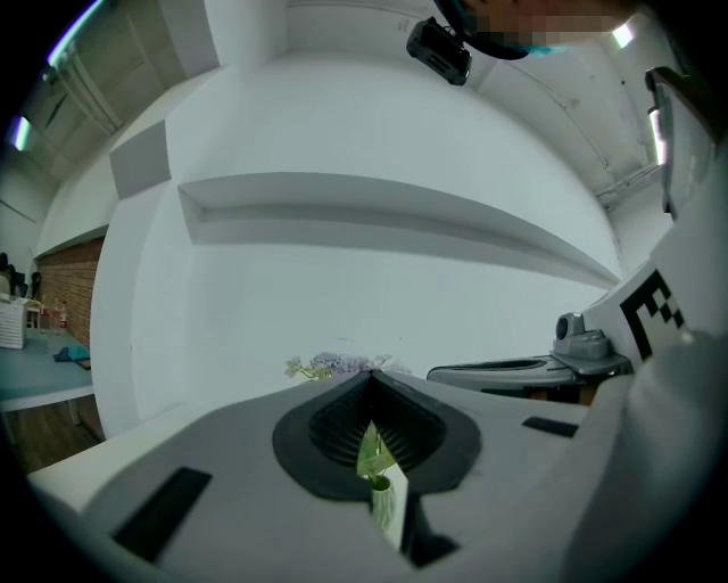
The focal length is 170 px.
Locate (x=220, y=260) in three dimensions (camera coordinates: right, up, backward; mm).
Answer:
(-482, 104, -467)

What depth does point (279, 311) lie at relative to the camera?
0.479 metres

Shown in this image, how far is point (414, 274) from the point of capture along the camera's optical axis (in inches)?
22.52

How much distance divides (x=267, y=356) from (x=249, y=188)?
519mm

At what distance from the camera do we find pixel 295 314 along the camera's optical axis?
0.485 meters

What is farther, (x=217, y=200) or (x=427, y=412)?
(x=217, y=200)

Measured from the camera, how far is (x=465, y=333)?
56.9 cm

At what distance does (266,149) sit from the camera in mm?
385

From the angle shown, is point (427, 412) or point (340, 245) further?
point (340, 245)

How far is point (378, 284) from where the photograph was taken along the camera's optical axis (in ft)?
1.787

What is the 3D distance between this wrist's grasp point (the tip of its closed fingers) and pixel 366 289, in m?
0.429

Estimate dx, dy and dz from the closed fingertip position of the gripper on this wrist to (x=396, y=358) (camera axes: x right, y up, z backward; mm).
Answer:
(90, -154, -400)

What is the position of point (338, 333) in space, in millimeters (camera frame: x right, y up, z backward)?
(-79, -123, -497)

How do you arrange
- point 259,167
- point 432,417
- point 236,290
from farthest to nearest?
point 236,290, point 259,167, point 432,417

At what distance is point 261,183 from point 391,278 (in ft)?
1.657

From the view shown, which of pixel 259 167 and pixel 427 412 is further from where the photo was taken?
pixel 259 167

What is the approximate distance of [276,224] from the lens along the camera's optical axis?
1.706 feet

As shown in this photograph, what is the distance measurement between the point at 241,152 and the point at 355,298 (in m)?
0.592

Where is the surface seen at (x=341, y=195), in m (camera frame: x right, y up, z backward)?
(-0.074, 0.306, -0.501)

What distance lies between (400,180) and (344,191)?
0.175 meters

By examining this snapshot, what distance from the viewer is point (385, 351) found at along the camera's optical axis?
1.669ft

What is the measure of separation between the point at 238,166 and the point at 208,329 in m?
0.502

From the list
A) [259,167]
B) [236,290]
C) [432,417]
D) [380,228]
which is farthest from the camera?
[380,228]

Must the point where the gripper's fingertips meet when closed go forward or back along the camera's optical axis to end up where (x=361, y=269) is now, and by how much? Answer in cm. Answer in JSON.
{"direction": "forward", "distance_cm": 43.3}

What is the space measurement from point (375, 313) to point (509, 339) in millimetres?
613

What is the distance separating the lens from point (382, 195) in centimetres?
49.7

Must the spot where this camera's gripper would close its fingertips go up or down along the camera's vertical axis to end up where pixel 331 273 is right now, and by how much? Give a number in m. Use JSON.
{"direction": "up", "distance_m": 0.108}
